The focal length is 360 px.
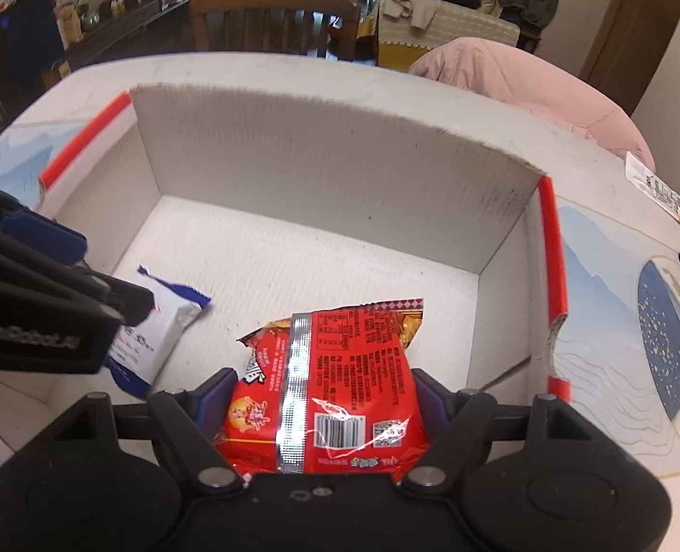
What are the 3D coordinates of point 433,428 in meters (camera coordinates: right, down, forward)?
(0.030, 0.048, 0.104)

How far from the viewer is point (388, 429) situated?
11.1 cm

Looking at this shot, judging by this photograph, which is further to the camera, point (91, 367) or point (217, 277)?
point (217, 277)

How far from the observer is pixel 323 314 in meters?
0.157

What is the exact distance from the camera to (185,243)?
25.2cm

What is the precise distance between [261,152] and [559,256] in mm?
185

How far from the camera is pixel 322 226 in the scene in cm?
26.3

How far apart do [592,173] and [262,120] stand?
0.417m

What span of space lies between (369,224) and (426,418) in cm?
16.2

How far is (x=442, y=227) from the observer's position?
232mm

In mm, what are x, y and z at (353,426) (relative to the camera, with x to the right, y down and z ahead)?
(5, 50, 112)

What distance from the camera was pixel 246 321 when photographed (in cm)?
22.3

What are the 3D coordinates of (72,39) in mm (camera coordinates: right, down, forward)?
(-1763, -1636, 1474)

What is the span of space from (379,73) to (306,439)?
1.502 ft

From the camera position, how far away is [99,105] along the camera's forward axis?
36.4 cm

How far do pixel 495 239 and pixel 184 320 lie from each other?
0.210 meters

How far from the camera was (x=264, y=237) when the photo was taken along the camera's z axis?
26.0 centimetres

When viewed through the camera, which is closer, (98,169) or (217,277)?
(98,169)

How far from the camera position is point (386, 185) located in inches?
8.58

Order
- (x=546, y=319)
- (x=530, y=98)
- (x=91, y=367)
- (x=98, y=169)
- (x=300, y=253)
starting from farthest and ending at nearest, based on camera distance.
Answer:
1. (x=530, y=98)
2. (x=300, y=253)
3. (x=98, y=169)
4. (x=546, y=319)
5. (x=91, y=367)

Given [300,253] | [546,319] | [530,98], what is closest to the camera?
[546,319]

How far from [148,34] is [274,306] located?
11.026 feet
